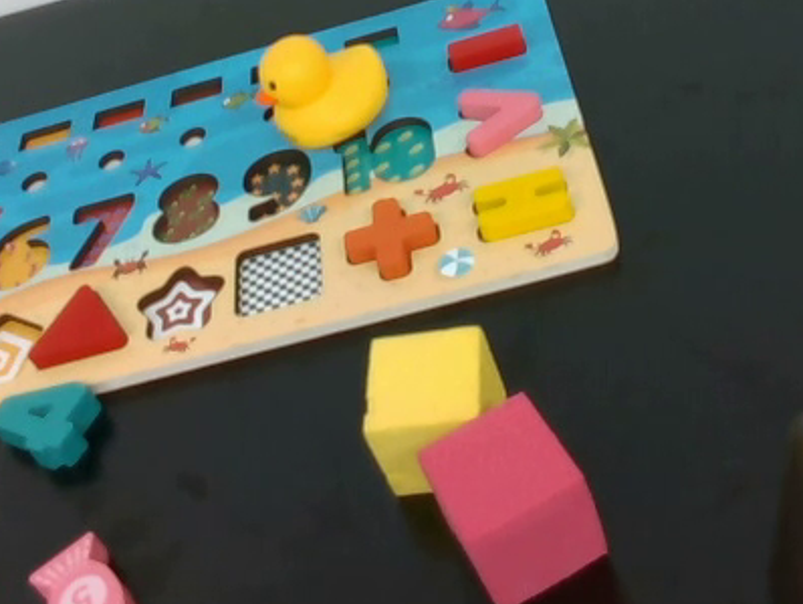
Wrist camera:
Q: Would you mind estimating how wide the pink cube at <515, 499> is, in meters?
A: 0.034 m
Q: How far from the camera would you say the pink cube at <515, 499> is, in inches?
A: 11.4 in
